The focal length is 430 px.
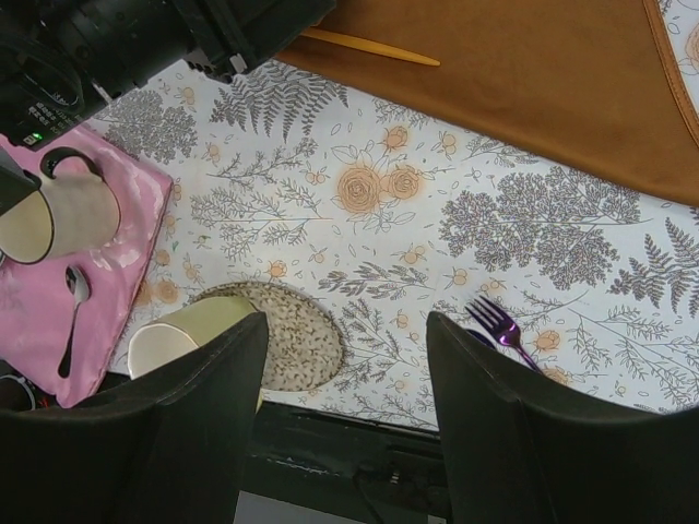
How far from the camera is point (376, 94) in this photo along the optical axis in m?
0.364

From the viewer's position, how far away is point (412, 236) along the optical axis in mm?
388

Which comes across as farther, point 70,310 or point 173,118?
point 70,310

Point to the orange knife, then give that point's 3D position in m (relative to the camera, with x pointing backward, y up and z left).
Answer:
[371,46], at (-0.354, 0.183, -0.018)

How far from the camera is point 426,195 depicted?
376 millimetres

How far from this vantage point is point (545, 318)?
37.1 cm

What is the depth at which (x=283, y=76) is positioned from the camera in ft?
1.271

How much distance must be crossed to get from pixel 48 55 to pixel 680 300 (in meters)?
0.443

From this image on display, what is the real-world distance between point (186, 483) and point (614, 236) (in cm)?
36.3

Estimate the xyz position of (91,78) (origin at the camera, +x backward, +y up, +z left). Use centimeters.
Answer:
(-21.5, 9.6, 13.1)

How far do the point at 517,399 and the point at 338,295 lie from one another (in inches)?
13.78

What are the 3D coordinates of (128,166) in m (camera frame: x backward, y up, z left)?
(-0.435, 0.103, 0.226)

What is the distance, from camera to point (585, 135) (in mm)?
324

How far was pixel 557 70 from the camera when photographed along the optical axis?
12.68 inches

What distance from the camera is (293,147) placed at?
40.0cm

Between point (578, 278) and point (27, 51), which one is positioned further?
point (578, 278)

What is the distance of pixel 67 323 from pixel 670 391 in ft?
2.132

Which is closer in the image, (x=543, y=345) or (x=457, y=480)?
(x=457, y=480)
